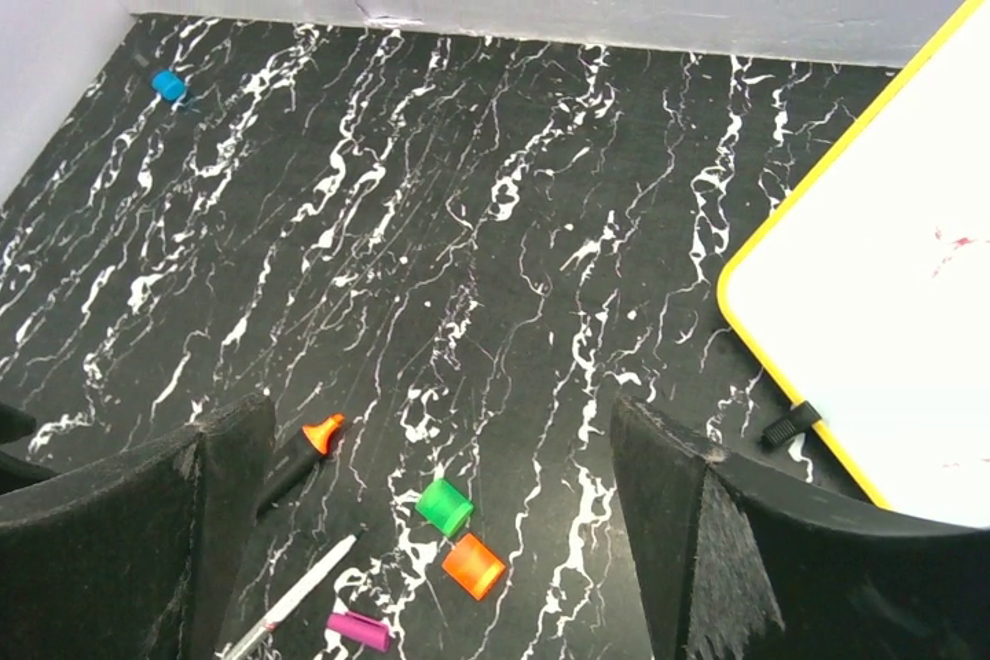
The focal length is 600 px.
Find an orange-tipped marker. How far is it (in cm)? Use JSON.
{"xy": [304, 450], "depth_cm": 42.5}
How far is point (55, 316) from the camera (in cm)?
56.6
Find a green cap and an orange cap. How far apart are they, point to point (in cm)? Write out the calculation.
Green cap: pixel (446, 508), depth ~ 38.5 cm
Orange cap: pixel (475, 567), depth ~ 36.5 cm
Difference across the image ~ 3.6 cm
Depth difference = 38.5 - 36.5 = 2.0 cm
Distance = sqrt(difference across the image**2 + depth difference**2) = sqrt(3.6**2 + 2.0**2) = 4.1 cm
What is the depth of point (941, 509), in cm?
29.3
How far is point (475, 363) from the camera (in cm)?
43.8
